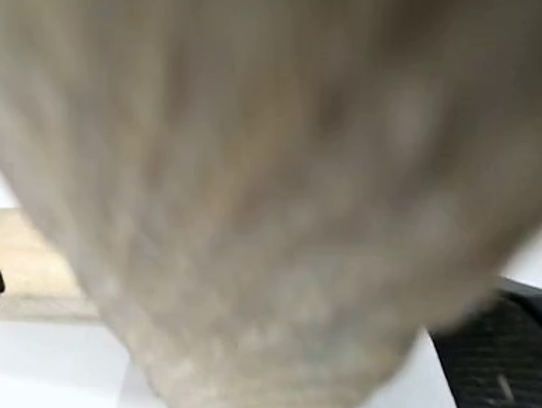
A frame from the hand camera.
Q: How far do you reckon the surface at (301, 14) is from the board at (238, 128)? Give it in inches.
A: 0.5
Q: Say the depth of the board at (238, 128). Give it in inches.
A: 1.8
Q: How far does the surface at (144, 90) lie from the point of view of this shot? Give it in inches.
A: 1.8
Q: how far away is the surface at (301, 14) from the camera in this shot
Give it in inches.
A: 1.6
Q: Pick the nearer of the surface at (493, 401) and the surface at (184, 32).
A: surface at (184, 32)
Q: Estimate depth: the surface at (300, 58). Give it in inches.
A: 1.7
